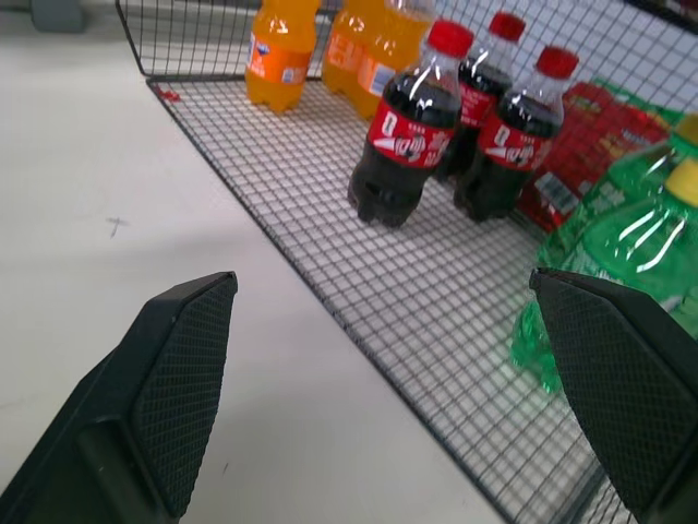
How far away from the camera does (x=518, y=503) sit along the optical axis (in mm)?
237

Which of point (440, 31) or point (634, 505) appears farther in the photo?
point (440, 31)

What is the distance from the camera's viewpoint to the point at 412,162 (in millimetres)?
340

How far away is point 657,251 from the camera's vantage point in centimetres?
22.9

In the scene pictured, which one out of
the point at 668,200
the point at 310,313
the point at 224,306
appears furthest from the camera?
the point at 310,313

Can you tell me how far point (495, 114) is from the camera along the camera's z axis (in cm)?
38.5

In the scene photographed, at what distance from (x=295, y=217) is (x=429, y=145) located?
4.82 inches

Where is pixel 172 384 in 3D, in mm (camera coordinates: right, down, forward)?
(-27, 19, 68)

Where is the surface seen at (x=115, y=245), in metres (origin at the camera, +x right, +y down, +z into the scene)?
(-0.150, -0.011, 0.283)

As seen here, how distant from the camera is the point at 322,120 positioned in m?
0.504

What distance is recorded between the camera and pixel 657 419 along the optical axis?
2.50 inches

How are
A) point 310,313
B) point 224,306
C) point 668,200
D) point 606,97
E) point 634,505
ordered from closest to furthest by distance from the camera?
point 634,505, point 224,306, point 668,200, point 310,313, point 606,97

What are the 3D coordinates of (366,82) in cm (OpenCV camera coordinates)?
(2.8, -21.6, 52.2)

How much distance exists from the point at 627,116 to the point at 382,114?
12.02 inches

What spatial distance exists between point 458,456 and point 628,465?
19.3cm

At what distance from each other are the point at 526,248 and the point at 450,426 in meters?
0.238

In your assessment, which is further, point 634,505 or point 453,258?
point 453,258

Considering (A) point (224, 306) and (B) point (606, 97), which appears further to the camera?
(B) point (606, 97)

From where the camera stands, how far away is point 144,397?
6.0 centimetres

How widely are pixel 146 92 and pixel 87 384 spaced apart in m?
0.448

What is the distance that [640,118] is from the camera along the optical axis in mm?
464

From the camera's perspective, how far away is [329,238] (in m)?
0.358

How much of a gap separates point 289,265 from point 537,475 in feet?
0.684
